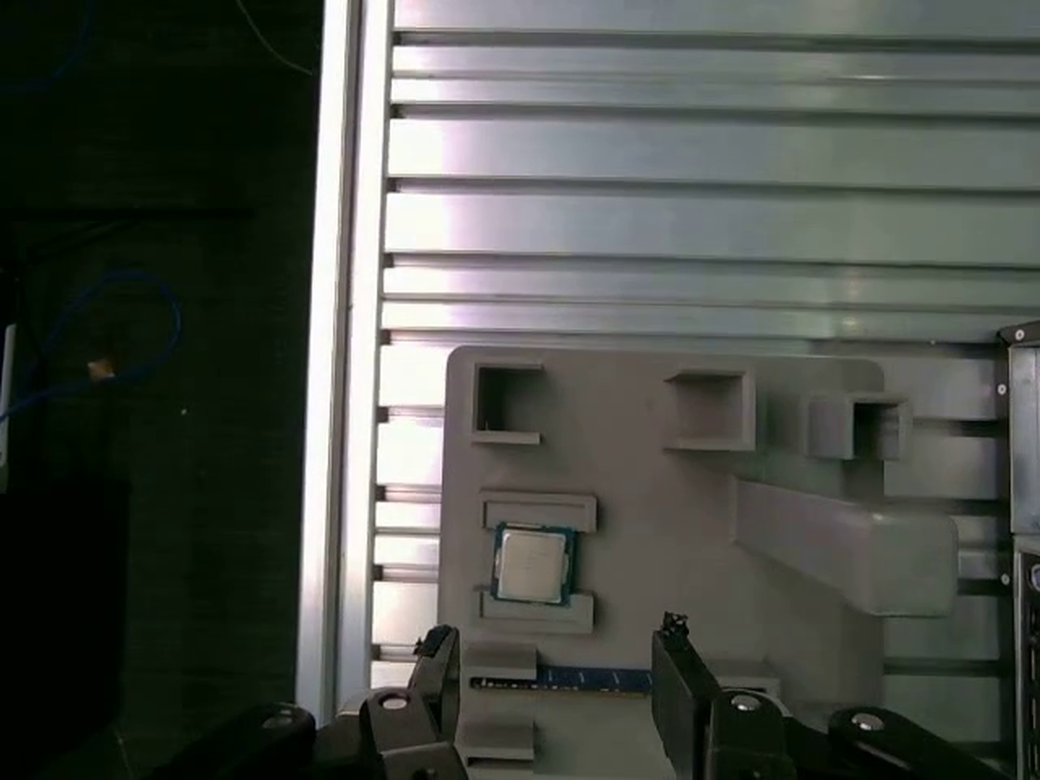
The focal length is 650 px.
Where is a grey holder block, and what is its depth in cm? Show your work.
Location: (889, 561)
Edge pixels: (836, 590), (851, 504)
Apparent size = √((851 - 836)² + (590 - 504)²) = 87 px
True size ≈ 2.6 cm
Depth = focal length × true size / apparent size = 650 × 2.6 / 87 = 19.4 cm
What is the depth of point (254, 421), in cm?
119.9
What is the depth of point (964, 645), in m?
0.319
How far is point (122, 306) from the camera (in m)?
1.223
